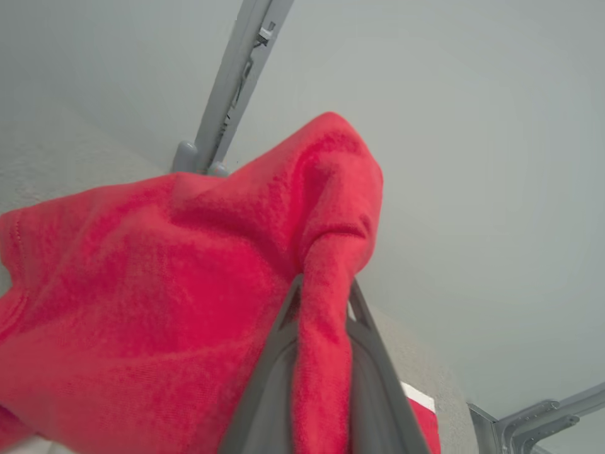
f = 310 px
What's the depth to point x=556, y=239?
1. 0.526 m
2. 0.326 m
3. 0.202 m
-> 1
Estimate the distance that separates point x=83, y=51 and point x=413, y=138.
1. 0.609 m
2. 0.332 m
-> 1
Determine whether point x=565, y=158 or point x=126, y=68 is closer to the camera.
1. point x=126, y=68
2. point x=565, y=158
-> 2
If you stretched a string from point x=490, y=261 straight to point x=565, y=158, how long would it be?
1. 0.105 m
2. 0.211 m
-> 2
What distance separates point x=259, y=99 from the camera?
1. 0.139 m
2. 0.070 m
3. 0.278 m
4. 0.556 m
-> 4
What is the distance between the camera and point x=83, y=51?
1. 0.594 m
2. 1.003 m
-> 1
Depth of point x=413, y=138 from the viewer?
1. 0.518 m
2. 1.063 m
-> 1
